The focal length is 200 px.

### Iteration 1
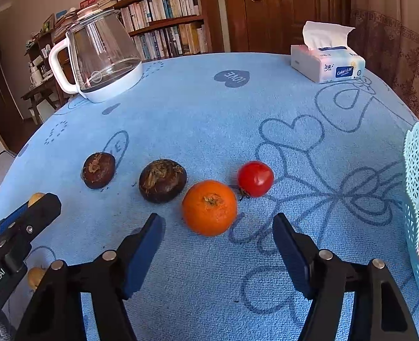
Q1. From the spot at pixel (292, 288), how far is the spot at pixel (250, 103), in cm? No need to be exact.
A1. 22 cm

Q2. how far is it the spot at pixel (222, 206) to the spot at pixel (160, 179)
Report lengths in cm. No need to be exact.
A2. 6 cm

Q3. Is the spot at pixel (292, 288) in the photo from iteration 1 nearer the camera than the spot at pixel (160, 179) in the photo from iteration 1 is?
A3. yep

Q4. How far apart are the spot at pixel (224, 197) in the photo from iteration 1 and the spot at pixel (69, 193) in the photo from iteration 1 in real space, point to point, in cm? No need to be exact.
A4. 19 cm


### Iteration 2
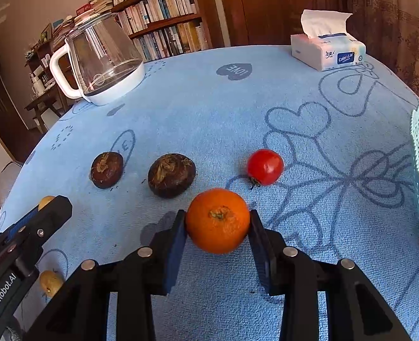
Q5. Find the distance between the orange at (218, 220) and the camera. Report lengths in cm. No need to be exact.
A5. 10 cm

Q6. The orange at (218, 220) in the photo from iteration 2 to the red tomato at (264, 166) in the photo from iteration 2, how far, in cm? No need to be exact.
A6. 6 cm


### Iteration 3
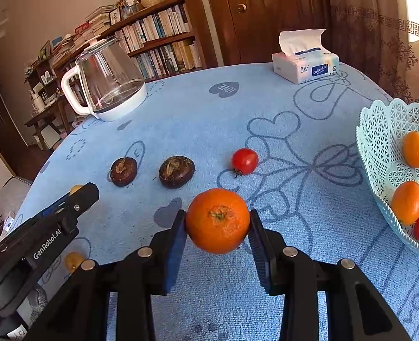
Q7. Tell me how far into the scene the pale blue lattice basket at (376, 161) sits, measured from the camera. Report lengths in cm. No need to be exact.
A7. 15 cm

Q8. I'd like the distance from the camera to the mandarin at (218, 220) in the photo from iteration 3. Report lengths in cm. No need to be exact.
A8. 10 cm

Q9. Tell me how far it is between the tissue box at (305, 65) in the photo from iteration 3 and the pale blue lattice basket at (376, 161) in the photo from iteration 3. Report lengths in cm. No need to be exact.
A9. 24 cm


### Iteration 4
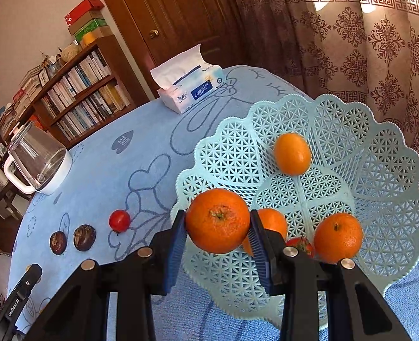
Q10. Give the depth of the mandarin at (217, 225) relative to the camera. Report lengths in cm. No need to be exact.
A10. 10 cm

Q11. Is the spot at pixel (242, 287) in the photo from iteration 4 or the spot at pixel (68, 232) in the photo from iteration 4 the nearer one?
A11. the spot at pixel (242, 287) in the photo from iteration 4

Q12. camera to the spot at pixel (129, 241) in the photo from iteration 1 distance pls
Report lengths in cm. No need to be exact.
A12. 8 cm

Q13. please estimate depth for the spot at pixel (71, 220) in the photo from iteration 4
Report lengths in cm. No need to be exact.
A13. 29 cm

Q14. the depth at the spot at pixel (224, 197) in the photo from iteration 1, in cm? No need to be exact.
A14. 12 cm

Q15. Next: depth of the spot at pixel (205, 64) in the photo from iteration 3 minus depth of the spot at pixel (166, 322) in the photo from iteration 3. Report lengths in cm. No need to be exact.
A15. 99 cm

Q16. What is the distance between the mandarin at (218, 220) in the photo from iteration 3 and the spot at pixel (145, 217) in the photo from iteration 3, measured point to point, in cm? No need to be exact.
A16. 13 cm

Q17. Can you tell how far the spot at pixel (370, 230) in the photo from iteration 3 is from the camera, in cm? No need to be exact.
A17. 12 cm

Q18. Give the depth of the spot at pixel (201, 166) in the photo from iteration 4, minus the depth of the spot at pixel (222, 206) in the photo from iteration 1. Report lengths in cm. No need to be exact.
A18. 7 cm

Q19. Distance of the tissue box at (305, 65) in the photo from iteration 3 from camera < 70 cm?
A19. yep

